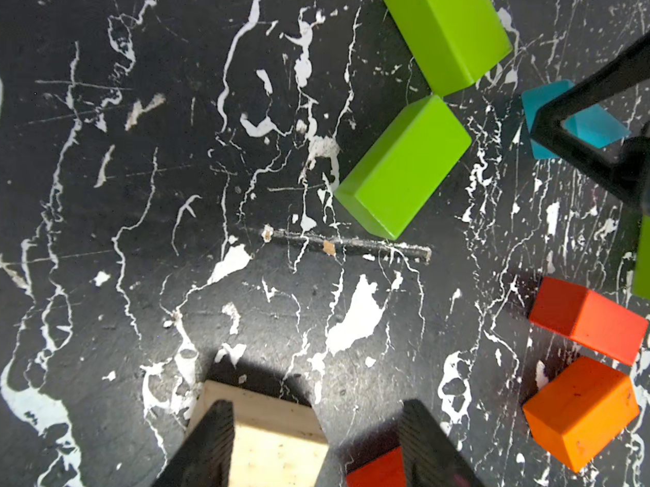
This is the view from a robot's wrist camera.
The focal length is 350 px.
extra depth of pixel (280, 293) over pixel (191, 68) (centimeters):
3
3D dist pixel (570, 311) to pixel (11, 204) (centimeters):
28
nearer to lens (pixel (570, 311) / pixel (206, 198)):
pixel (206, 198)
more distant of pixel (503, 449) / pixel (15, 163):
pixel (503, 449)
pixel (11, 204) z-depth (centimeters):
14
